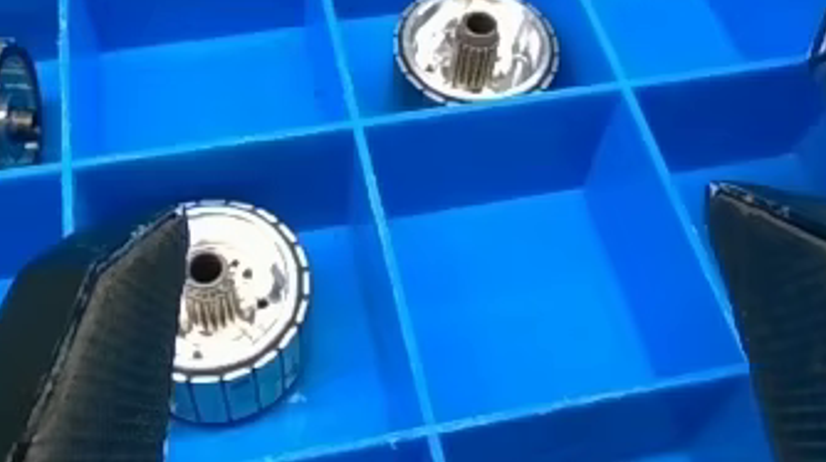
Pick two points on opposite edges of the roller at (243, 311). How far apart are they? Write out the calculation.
Real size ≈ 3.8 cm
Edges: (237, 421), (249, 206)
Apparent size = √((249 - 237)² + (421 - 206)²) = 215 px
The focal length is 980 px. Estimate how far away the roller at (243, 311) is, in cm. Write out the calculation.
Distance from the camera = focal length · real size / apparent size = 980 · 3.8 / 215 = 17.3 cm
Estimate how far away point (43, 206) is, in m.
0.175
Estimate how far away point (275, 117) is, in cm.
21.7
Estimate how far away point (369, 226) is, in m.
0.173
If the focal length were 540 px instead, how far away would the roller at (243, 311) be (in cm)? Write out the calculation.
Distance from the camera = focal length · real size / apparent size = 540 · 3.8 / 215 = 9.5 cm
